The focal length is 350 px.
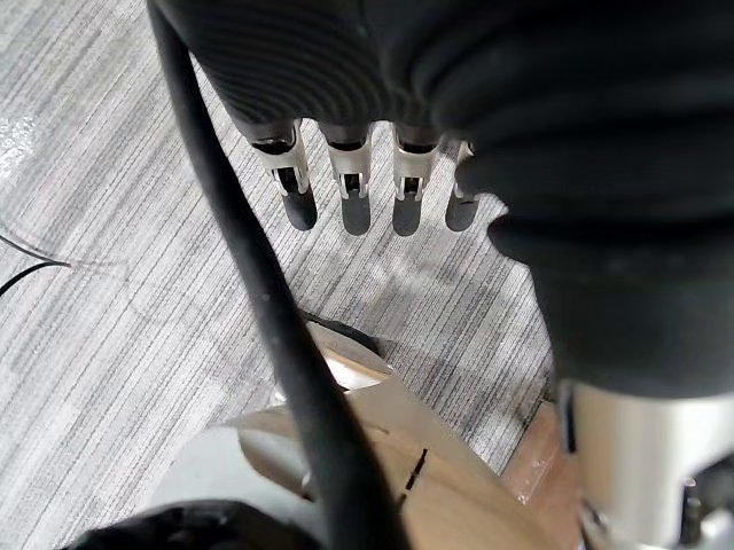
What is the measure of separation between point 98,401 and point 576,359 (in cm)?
64.4

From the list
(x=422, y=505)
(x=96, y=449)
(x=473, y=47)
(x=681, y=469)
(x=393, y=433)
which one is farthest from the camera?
(x=96, y=449)

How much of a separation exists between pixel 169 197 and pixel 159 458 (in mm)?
394

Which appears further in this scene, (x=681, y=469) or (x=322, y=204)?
(x=322, y=204)

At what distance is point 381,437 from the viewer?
0.150 m

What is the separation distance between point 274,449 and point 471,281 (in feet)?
1.632

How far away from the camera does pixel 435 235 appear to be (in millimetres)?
567

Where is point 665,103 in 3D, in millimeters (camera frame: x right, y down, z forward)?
(38, -24, 46)

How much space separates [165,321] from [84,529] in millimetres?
319

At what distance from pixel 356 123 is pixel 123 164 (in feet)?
2.042

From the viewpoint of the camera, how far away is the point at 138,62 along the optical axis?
54.9 centimetres

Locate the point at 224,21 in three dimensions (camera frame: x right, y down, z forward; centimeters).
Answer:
(-2.2, -3.9, 5.1)

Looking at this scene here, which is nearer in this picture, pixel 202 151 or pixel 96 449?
pixel 202 151

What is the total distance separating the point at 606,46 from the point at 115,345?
638mm

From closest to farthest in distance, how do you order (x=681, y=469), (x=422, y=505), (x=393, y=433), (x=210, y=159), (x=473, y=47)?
(x=473, y=47)
(x=681, y=469)
(x=210, y=159)
(x=422, y=505)
(x=393, y=433)

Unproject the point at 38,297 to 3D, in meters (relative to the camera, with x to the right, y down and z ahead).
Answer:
(-0.497, 0.017, 0.507)

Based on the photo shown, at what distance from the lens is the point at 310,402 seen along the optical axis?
0.264 ft

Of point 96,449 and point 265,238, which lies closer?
point 265,238

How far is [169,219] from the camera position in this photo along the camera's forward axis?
539 millimetres

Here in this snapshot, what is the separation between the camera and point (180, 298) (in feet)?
1.723

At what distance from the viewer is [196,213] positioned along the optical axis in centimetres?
54.2

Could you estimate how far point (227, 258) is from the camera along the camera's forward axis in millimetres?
539

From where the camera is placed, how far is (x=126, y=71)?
54.7 centimetres
